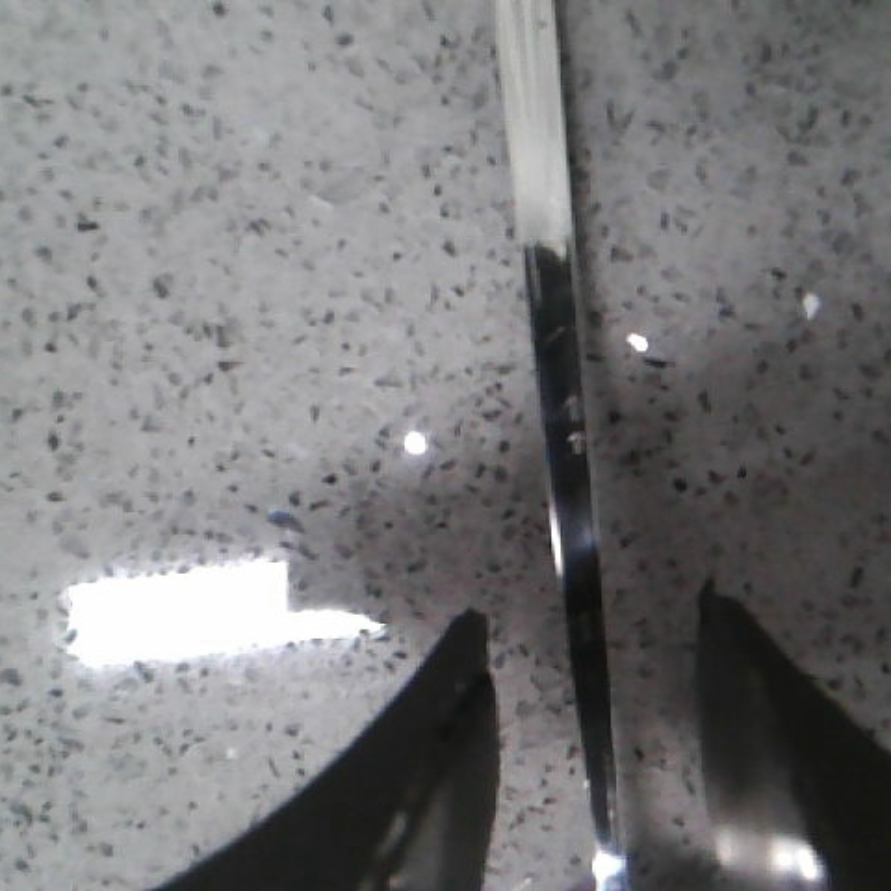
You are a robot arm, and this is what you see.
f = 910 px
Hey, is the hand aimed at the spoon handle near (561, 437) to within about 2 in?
yes
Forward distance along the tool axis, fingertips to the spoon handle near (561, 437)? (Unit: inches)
1.3 in or so.
